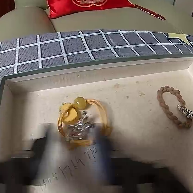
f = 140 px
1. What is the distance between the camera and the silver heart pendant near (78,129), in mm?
~131 mm
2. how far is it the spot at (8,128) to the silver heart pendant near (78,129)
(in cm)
~7.0 cm
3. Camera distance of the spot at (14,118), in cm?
~13.3 cm
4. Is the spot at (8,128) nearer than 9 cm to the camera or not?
nope
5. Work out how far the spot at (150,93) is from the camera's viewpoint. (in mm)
~174 mm
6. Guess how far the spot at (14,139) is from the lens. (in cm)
~12.1 cm
